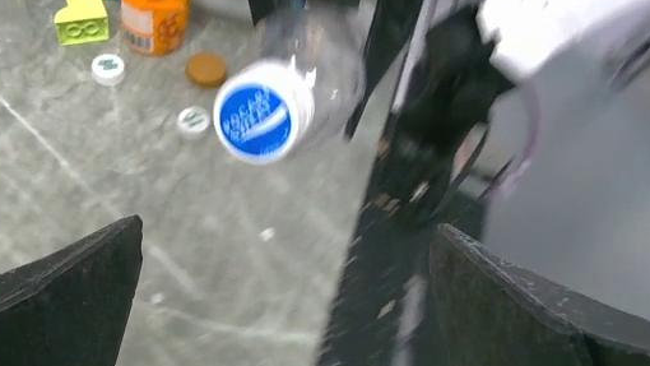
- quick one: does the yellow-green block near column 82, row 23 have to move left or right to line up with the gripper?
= right
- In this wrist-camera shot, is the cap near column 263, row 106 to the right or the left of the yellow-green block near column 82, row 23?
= right
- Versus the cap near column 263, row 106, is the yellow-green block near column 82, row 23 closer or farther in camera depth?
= farther
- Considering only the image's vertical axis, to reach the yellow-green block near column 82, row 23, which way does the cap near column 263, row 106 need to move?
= up
